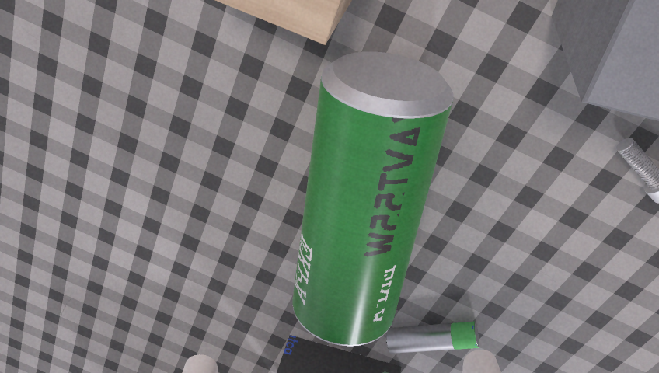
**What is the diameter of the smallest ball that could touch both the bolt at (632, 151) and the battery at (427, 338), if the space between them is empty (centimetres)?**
11.2

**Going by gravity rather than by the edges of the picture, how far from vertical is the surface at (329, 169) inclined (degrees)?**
55

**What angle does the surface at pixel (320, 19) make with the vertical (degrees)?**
90

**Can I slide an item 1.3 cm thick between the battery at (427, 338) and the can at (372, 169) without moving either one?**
Yes.

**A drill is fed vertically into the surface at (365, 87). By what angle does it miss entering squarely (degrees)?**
90

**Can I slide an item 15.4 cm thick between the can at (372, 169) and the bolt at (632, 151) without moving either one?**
No.

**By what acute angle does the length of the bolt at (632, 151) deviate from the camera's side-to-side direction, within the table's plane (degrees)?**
43

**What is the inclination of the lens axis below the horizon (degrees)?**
55

